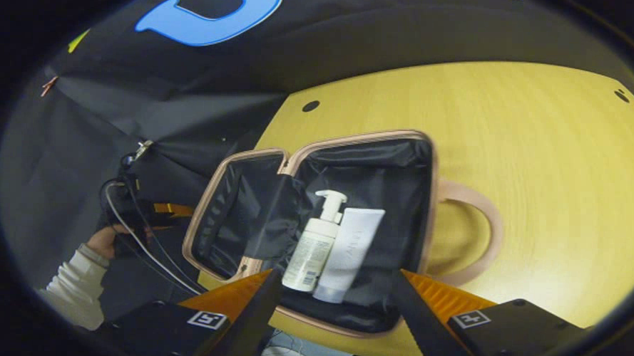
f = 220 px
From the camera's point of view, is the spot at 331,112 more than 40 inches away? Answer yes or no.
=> No.
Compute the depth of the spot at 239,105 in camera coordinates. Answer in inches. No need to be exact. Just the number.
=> 22
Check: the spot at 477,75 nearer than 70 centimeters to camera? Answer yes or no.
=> Yes.
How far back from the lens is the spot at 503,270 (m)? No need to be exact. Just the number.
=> 0.16
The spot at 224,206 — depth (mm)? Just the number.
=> 372
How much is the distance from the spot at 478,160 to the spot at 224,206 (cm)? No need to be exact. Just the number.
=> 44
